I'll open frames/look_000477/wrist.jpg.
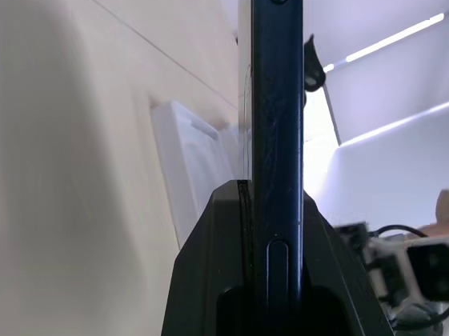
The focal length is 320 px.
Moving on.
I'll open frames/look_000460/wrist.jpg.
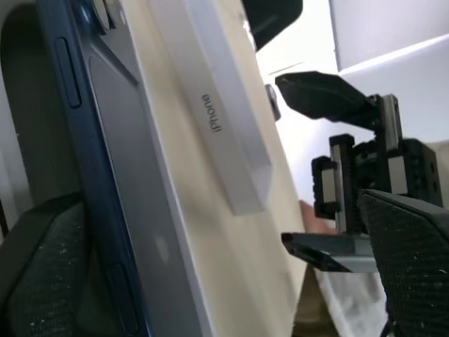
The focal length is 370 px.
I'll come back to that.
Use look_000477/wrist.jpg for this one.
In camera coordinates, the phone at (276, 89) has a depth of 6.0 cm.
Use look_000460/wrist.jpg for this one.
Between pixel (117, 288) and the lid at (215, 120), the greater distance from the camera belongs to the lid at (215, 120).
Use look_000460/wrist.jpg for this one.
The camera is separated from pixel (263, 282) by 35.1 cm.
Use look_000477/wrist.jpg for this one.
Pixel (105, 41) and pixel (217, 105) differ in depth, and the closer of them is pixel (105, 41).
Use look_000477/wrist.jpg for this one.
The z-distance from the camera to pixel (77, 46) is 20.2 cm.
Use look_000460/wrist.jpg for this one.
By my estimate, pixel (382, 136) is 20.1 cm from the camera.
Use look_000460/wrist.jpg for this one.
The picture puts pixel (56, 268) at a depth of 6.9 cm.
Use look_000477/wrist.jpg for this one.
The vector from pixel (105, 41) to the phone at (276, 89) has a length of 21.6 cm.
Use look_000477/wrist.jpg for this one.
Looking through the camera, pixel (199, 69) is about 42.8 cm away.
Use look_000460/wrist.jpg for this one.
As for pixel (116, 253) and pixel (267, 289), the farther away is pixel (267, 289).
